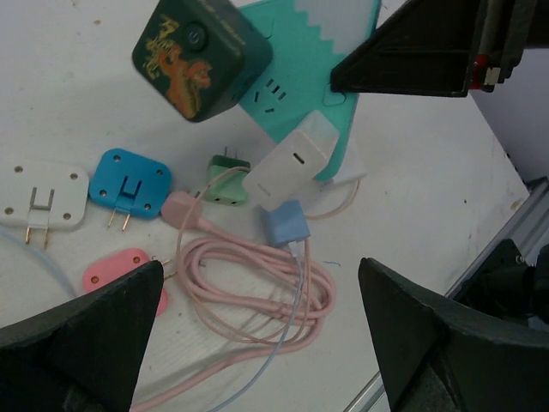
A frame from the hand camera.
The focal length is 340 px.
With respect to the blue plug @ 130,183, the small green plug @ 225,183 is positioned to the right in the frame.
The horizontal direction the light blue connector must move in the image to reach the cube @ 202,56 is left.
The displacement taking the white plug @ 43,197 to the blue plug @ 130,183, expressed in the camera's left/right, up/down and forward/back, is 5.9 cm to the right, 1.4 cm up and 3.2 cm forward.
